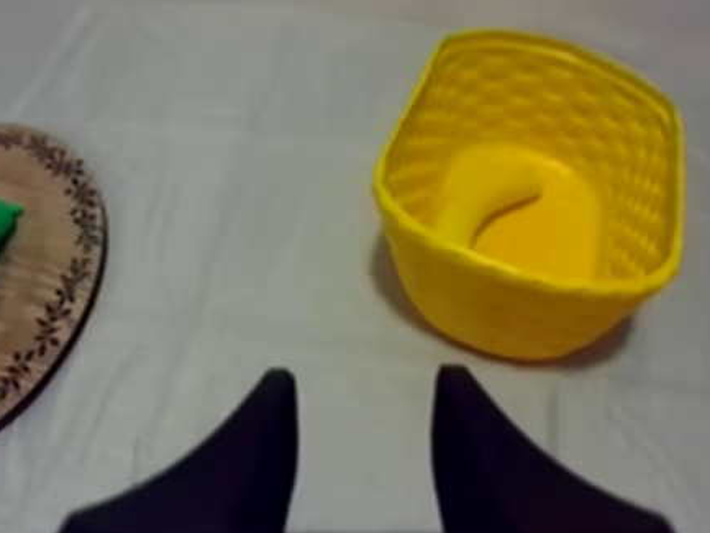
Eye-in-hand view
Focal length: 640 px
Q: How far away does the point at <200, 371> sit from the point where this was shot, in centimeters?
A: Its depth is about 37.5 centimeters.
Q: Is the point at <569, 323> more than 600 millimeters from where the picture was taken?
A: no
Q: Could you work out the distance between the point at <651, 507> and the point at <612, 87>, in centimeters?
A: About 29.1 centimeters, straight-line.
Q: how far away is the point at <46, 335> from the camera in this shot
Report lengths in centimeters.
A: It's about 37.2 centimeters away.
